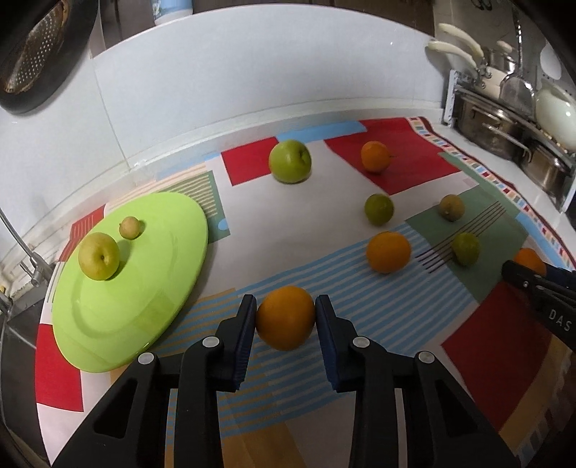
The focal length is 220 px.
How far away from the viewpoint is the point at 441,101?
39.2 centimetres

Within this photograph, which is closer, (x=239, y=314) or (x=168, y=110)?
(x=239, y=314)

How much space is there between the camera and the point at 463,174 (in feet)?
0.807

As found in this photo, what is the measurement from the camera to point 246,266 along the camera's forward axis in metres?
0.176

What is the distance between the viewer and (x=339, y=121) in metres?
0.338

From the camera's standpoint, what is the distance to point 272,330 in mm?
104

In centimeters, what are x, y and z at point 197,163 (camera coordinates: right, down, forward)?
(-12.8, -11.8, 29.0)

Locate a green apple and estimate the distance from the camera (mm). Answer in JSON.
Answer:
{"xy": [289, 161], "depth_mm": 224}

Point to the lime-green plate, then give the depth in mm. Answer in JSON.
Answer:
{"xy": [143, 288], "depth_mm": 165}

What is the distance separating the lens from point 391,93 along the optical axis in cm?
34.7

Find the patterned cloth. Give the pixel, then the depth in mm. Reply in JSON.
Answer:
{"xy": [251, 201], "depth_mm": 235}

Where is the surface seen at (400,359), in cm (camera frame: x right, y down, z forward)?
(4.4, 4.4, 6.8)

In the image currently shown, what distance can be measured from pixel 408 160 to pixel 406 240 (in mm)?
190

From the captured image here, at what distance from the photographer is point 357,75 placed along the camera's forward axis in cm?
30.2

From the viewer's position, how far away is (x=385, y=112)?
0.356 metres

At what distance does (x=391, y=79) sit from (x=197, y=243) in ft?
1.542

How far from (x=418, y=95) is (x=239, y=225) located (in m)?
0.513

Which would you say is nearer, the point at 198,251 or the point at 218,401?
the point at 218,401

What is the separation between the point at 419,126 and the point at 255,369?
1.636 feet

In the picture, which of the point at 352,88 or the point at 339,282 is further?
the point at 352,88
